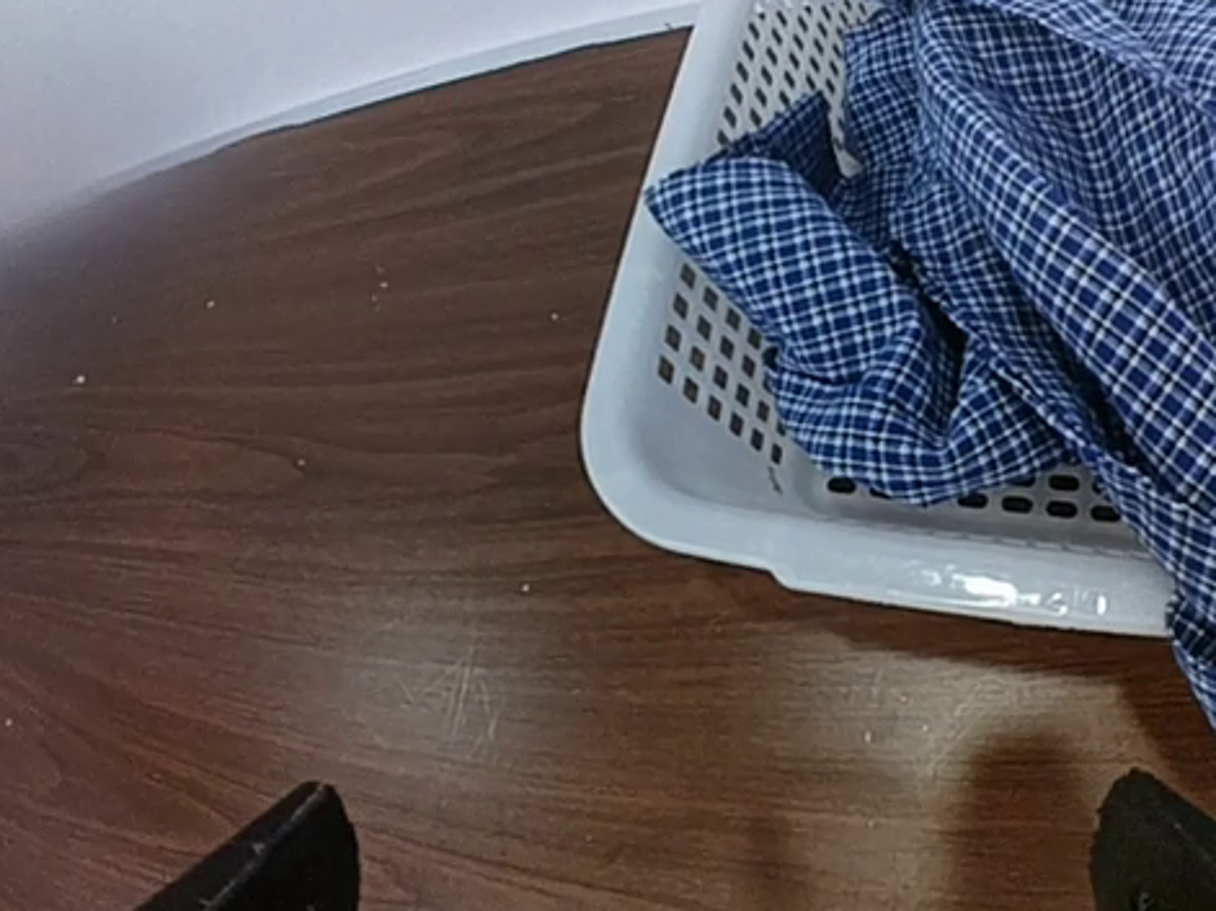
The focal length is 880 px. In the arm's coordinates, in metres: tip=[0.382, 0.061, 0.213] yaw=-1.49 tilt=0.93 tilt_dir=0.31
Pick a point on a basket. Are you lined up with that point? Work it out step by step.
Basket: pixel (690, 460)
Spot straight below the gripper: (905, 809)
Offset right in the image ≈ -0.046 m
Offset up in the image ≈ 0.103 m
Image right, in the arm's axes = (cos(yaw), sin(yaw)) = (cos(-1.49), sin(-1.49)) = (0.081, -0.997)
Image up, in the arm's axes = (-sin(yaw), cos(yaw)) = (0.997, 0.081)
Move = offset right × image right + offset up × image up = -0.046 × (0.081, -0.997) + 0.103 × (0.997, 0.081) = (0.099, 0.054) m
Target = tip + move = (0.382, 0.061) + (0.099, 0.054) = (0.481, 0.115) m
Distance to move = √(0.099² + 0.054²) = 0.113 m
Lined up (within 0.02 m)? 0.113 ≥ 0.02, so no
